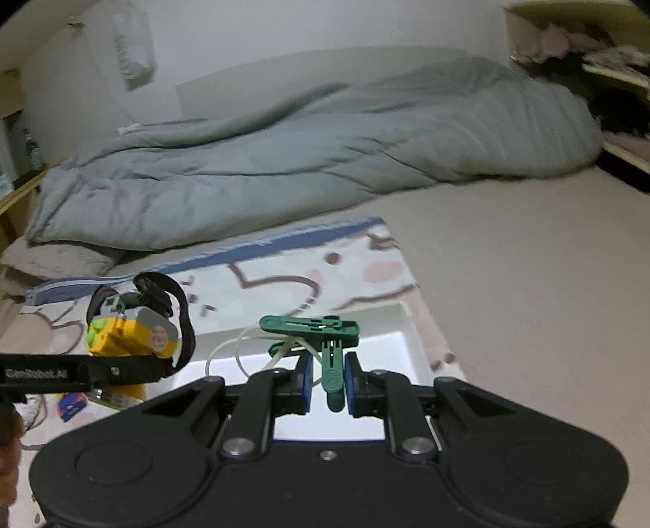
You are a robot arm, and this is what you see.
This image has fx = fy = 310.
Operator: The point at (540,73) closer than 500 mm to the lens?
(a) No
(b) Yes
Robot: (a)
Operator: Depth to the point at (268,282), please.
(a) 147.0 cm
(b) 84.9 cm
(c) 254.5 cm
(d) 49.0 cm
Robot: (d)
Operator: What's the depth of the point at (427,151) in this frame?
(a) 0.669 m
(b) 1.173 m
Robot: (a)
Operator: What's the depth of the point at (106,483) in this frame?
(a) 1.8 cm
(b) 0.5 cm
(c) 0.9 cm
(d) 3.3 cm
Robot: (d)
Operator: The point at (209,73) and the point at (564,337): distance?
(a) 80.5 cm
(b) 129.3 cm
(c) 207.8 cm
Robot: (b)
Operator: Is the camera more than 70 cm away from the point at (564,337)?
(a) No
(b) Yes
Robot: (a)
